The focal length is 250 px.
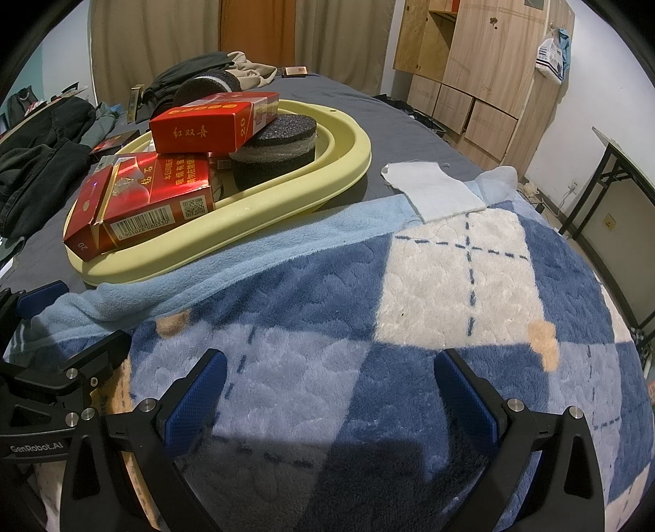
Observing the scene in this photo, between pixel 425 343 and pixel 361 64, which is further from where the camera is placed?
pixel 361 64

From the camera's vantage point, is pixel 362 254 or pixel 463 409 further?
pixel 362 254

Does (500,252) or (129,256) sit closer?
(129,256)

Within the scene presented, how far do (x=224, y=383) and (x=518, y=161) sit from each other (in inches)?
77.51

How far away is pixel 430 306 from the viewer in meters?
0.130

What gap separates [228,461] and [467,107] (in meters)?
1.989

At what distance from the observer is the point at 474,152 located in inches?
54.81

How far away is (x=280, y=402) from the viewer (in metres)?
0.100

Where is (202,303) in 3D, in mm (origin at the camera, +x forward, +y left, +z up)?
(124, 69, -13)

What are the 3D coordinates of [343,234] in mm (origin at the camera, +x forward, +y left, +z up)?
(156, -8, 28)

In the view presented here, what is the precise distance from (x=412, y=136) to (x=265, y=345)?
11.68 inches

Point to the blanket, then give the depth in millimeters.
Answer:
(409, 286), 137 millimeters

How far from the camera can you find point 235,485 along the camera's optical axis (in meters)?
0.074

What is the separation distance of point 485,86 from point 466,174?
163.3 cm

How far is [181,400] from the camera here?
65mm

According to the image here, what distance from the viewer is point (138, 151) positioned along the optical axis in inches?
7.95

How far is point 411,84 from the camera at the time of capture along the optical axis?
160.5 centimetres

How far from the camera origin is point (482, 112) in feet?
3.886
